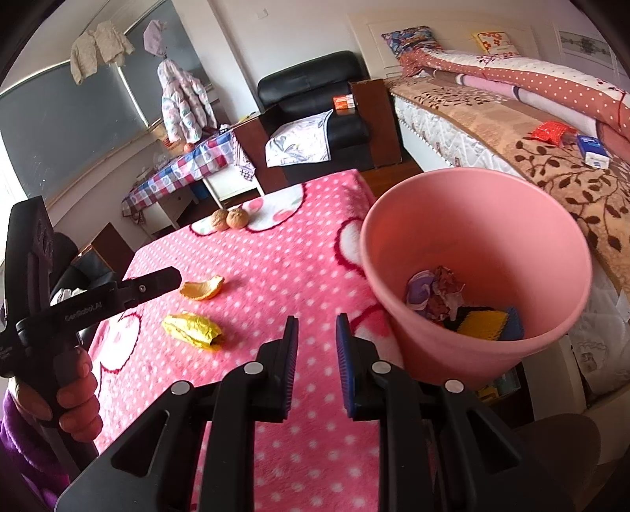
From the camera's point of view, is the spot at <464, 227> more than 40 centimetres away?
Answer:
no
